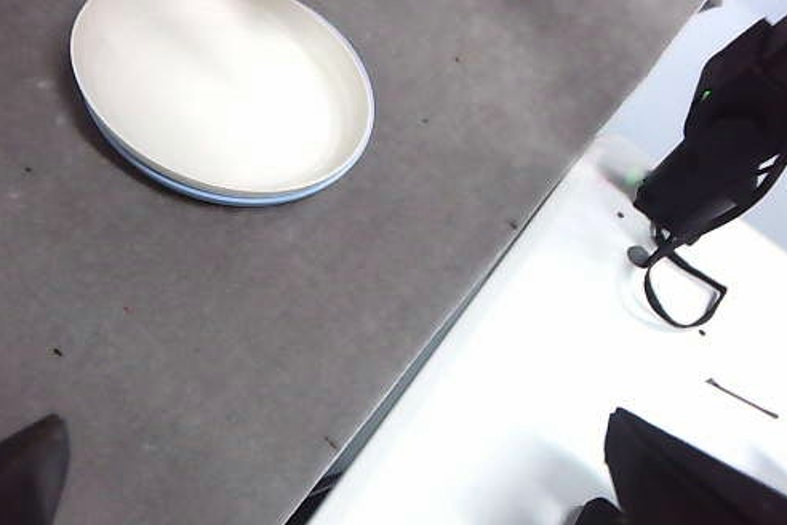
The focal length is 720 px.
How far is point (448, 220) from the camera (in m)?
0.52
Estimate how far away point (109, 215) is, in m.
0.45
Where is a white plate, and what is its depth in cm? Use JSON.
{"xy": [226, 88], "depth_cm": 51.6}
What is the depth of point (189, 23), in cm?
53.1
